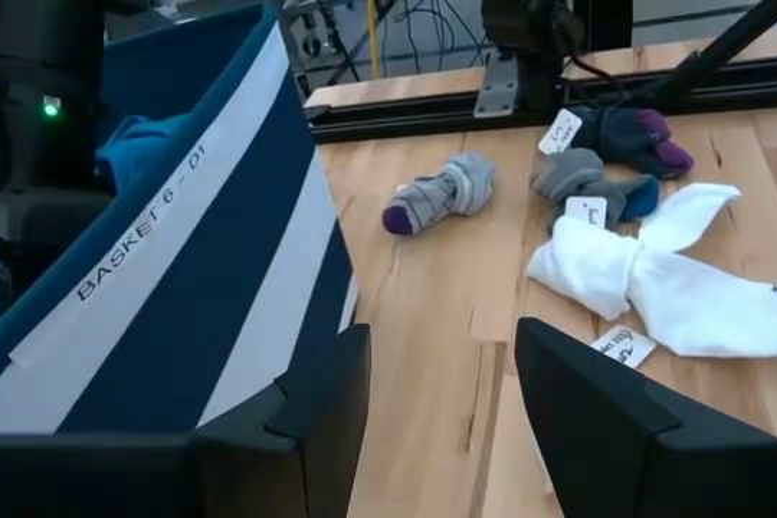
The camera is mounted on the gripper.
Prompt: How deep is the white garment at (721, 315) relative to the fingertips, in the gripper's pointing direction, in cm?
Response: 20.6 centimetres

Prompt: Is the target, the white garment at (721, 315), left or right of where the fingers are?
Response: right

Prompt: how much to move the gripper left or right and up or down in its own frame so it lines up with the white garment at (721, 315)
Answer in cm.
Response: right by 21.8 centimetres and down by 9.5 centimetres

